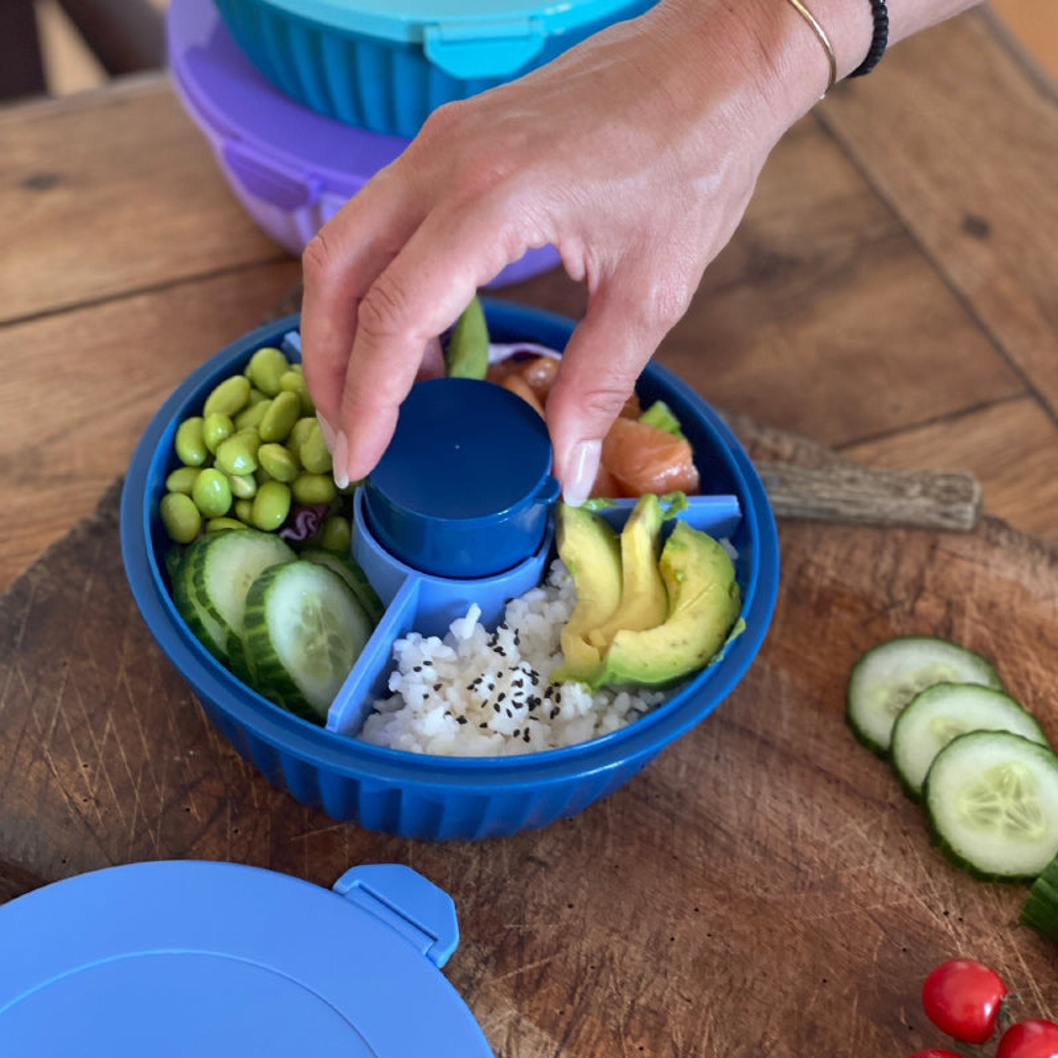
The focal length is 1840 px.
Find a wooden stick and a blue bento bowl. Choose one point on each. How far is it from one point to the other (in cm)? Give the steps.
Wooden stick: pixel (873, 496), depth ~ 61.2 cm
Blue bento bowl: pixel (443, 776), depth ~ 48.2 cm
Difference in the image plane ~ 15.7 cm
Depth difference = 61.2 - 48.2 = 13.0 cm
Straight-line distance = sqrt(difference in the image plane**2 + depth difference**2) = sqrt(15.7**2 + 13.0**2) = 20.4 cm
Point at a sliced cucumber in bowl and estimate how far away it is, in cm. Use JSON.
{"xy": [303, 635], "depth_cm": 50.4}
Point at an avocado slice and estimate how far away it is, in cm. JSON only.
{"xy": [589, 582], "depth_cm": 52.7}
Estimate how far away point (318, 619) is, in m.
0.509
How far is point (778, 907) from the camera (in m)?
0.525
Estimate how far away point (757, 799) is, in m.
0.547
